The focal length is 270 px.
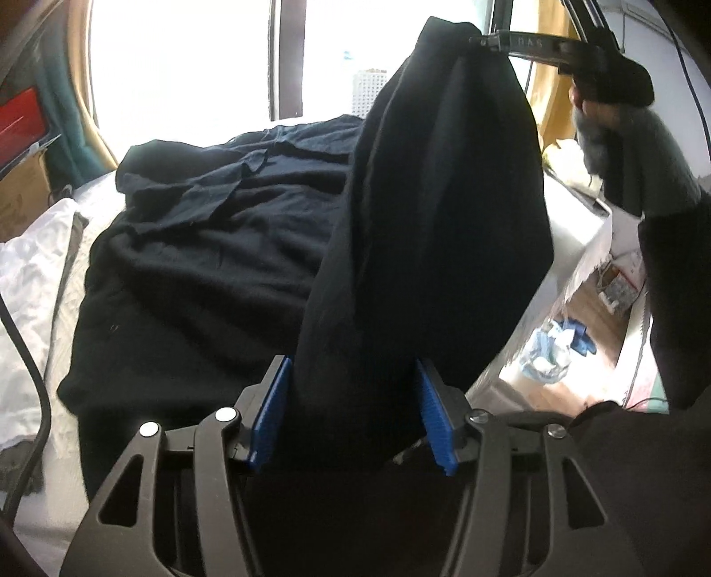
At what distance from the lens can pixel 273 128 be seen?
392 millimetres

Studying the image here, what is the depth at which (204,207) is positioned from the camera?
0.673 feet

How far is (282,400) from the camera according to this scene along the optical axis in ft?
0.331

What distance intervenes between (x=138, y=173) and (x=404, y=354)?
35.3cm

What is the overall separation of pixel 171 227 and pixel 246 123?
1.707 ft

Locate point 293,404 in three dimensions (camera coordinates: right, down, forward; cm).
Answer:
(-2.5, 4.7, 10.9)

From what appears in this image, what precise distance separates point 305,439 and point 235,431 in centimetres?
4.6

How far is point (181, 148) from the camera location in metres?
0.263

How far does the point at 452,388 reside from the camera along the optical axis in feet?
0.298

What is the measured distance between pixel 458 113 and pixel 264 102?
2.110 ft

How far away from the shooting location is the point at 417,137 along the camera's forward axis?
9.8 cm

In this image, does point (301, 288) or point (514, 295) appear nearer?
point (514, 295)

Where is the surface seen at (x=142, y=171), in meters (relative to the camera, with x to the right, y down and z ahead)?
(-0.256, -0.150, 0.236)

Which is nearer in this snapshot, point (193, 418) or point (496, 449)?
point (496, 449)

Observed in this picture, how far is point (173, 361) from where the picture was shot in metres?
0.124

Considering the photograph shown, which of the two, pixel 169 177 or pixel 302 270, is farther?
pixel 169 177

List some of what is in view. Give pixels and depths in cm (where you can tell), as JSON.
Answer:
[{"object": "bed", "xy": [66, 326]}, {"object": "black garment", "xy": [426, 213], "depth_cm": 10.2}]

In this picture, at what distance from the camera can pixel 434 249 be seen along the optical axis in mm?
104
